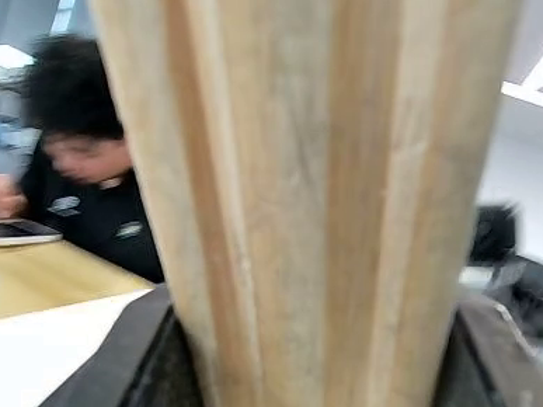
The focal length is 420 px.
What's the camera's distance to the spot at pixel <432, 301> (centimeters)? Somewhere near 5.8 centimeters.
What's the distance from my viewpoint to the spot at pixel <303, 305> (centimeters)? 5.9 centimeters.
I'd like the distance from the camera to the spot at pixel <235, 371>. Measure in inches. I'd say 2.7 inches.
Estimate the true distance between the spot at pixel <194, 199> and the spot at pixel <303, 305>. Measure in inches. Just about 0.8 inches.
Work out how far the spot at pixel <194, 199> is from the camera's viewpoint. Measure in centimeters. About 5.9 centimeters from the camera.
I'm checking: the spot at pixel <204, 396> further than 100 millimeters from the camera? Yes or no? No
